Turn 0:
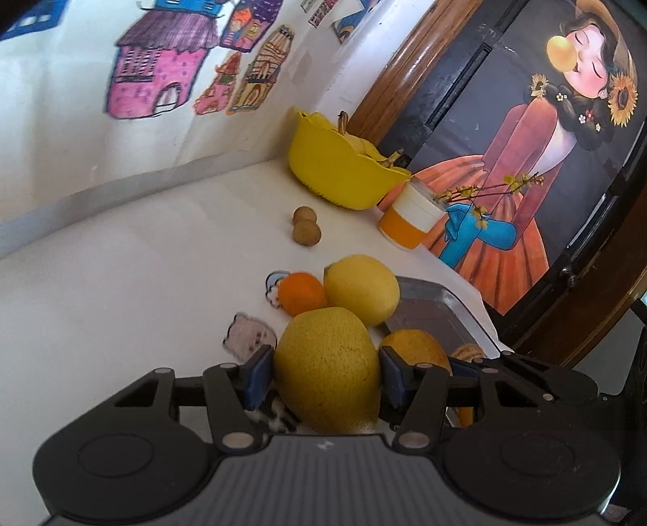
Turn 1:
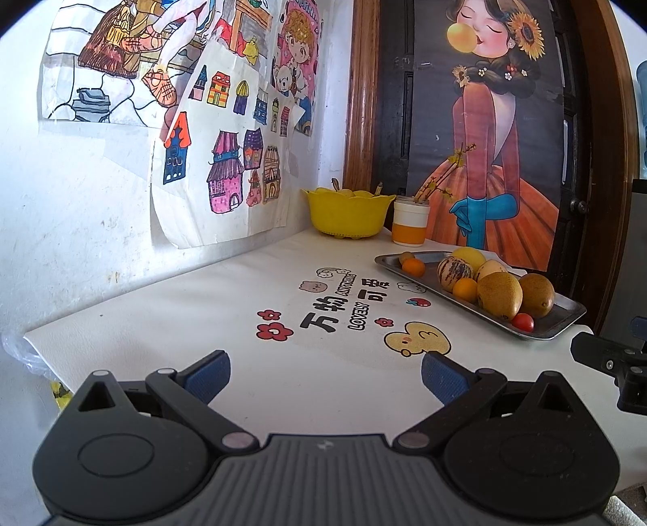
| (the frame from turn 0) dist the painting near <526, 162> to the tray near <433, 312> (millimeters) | 655 |
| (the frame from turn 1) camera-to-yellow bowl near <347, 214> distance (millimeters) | 602 |
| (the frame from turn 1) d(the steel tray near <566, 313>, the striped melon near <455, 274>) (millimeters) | 172 |
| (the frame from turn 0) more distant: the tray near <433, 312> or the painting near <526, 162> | painting |
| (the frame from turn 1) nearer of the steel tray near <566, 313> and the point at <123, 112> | point at <123, 112> |
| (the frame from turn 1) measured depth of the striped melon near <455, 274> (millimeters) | 343 |
